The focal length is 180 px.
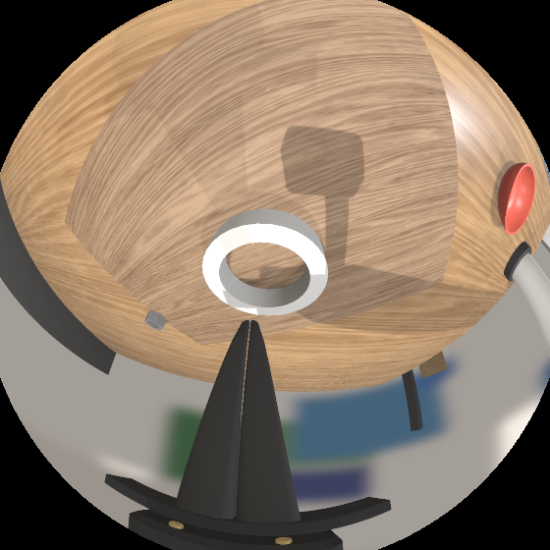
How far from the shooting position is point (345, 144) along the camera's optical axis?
9.3 centimetres

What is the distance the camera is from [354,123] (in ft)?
0.265

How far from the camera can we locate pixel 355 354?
332mm

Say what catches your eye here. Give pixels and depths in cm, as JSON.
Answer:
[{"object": "nut", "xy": [155, 318], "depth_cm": 24.0}]

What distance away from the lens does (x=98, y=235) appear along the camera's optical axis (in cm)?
14.4

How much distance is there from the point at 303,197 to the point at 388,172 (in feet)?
0.225

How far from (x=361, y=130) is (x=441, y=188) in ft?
0.296

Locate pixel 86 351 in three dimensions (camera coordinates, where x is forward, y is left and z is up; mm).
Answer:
(413, 773, -313)

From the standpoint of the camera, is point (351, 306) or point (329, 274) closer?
point (329, 274)

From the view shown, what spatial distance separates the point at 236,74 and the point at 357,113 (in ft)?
0.264

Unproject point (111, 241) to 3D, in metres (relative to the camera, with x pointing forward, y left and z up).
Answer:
(0.151, 0.191, 0.040)

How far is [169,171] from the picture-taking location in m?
0.107

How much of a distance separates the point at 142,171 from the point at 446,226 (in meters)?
0.281

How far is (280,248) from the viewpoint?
0.157 meters

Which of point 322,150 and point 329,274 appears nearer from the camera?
point 322,150

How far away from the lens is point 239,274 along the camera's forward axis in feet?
0.592

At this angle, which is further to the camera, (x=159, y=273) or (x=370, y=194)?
(x=159, y=273)

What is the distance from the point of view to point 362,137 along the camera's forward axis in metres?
0.087
